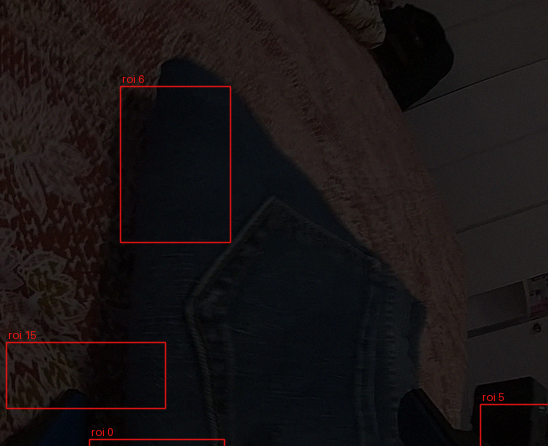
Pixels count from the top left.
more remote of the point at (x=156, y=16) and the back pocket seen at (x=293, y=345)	The point at (x=156, y=16).
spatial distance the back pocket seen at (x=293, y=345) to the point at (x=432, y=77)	2245 mm.
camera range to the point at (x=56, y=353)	94 mm.
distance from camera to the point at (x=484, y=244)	2125 mm.
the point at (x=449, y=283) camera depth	842 mm.
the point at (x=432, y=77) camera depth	1966 mm.
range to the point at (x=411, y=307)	291 mm.
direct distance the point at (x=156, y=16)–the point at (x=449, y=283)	855 mm.
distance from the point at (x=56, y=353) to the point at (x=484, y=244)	2473 mm.
